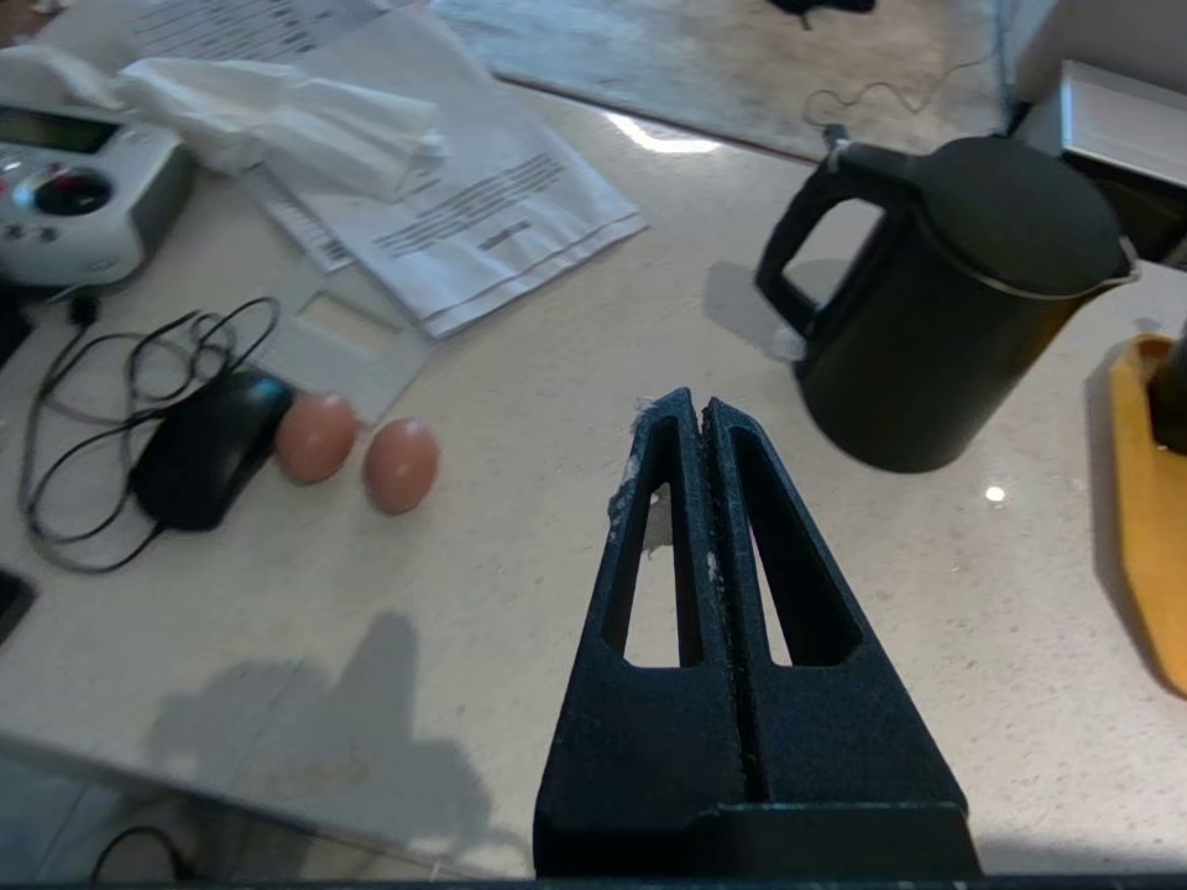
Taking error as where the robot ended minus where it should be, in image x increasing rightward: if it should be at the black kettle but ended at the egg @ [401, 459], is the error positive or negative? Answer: negative
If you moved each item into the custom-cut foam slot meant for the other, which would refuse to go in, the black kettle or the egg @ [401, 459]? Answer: the black kettle
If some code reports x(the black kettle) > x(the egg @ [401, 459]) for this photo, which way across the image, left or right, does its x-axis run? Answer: right
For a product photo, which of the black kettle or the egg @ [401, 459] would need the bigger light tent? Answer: the black kettle
